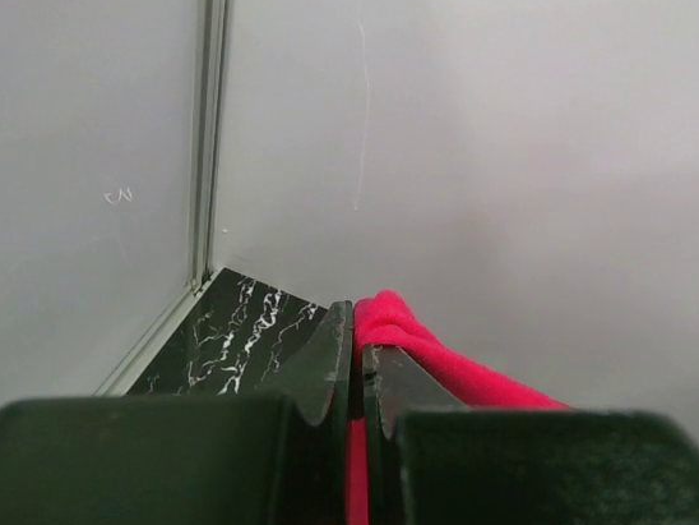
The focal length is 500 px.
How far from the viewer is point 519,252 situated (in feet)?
2.307

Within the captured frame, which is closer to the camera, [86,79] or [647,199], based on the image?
[86,79]

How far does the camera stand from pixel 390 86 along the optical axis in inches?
24.06

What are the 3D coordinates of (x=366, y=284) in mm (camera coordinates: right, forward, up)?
(30, 834, -36)

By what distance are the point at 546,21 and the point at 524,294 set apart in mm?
387

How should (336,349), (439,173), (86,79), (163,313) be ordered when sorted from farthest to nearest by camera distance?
(163,313) > (439,173) > (86,79) > (336,349)

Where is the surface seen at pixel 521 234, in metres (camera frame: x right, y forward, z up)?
(0.239, 0.684, 0.039)

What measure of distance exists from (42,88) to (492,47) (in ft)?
1.465

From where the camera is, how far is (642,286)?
0.676 metres

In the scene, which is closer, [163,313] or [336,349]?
[336,349]

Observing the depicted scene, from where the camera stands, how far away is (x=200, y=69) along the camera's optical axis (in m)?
0.642

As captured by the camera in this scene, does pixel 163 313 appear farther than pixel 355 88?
Yes

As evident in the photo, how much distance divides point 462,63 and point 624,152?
0.720ft

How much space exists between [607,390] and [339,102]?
0.638 meters

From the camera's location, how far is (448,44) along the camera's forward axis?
1.837 ft

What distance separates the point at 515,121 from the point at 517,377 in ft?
1.547

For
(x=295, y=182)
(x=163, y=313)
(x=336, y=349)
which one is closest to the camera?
(x=336, y=349)

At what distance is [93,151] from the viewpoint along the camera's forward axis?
19.99 inches

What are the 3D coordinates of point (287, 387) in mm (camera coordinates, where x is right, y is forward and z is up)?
(-11, 86, -22)

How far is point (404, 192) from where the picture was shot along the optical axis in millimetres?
701

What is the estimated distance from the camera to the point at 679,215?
0.599 meters

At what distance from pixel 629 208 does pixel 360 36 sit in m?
0.397

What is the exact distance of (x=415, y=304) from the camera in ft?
2.721
